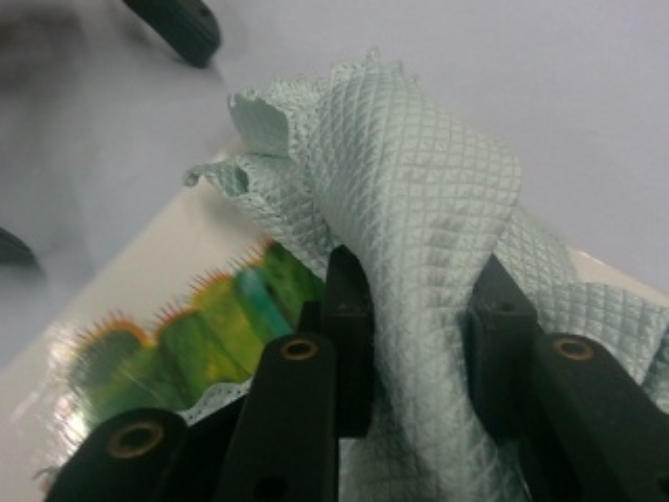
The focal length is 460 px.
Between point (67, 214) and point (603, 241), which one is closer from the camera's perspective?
point (603, 241)

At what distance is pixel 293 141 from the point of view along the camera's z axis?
0.10 metres

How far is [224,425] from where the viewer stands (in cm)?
6.5

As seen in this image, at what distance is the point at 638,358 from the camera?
2.86 inches

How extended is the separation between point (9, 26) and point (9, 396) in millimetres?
176

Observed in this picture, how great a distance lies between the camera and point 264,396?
0.06 meters

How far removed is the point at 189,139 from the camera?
16.7cm

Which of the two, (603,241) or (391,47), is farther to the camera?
(391,47)

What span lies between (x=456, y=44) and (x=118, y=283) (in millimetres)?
147

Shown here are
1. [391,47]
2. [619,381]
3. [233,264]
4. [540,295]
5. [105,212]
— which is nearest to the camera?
[619,381]

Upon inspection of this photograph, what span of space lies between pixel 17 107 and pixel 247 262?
0.430ft

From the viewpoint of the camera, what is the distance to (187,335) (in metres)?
0.12

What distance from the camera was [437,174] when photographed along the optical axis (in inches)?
3.33

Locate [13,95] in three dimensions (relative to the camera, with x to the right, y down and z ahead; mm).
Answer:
(-126, -62, 188)

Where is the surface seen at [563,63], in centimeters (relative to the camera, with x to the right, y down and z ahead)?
(8.6, -7.1, 16.4)

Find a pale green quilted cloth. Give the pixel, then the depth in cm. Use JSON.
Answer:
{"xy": [417, 197], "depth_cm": 8.2}

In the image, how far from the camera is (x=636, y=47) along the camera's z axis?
16.5 centimetres

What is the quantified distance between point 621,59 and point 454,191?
13.1cm
